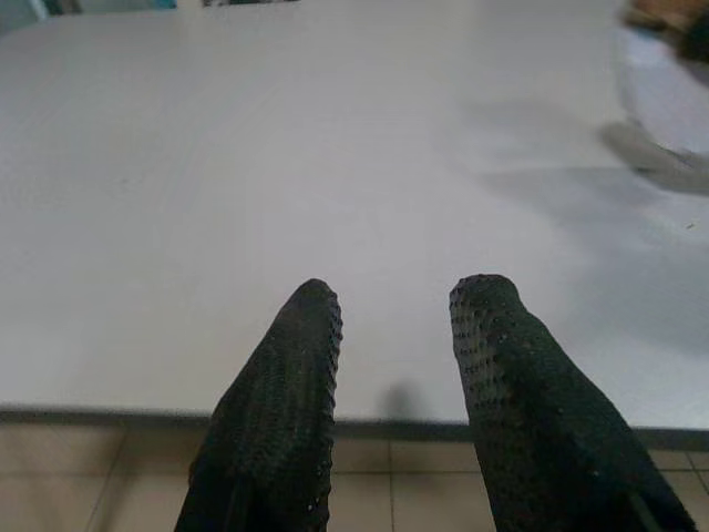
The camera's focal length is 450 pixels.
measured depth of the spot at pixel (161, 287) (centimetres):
22.2
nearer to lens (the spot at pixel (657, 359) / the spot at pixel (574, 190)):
spot at pixel (657, 359)
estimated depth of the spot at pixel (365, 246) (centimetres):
23.7
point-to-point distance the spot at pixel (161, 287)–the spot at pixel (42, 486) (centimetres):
88.6
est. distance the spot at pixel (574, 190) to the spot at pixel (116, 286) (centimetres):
25.6
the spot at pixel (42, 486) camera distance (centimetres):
84.0
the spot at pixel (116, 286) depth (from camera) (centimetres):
22.5
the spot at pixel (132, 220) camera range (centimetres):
26.7
